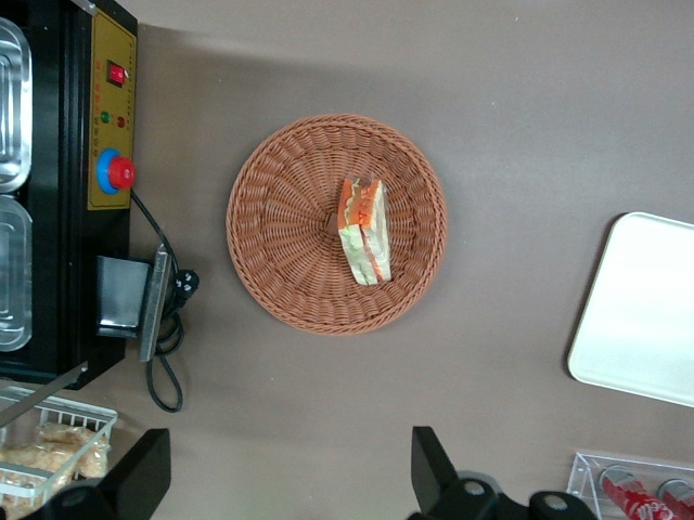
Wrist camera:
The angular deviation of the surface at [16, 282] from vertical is 87°.
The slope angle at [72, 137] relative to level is 31°.
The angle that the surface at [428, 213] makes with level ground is 57°.
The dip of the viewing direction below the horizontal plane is 82°.
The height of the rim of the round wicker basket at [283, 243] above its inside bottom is 4.2 cm.
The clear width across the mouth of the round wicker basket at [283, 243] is 27.5 cm.
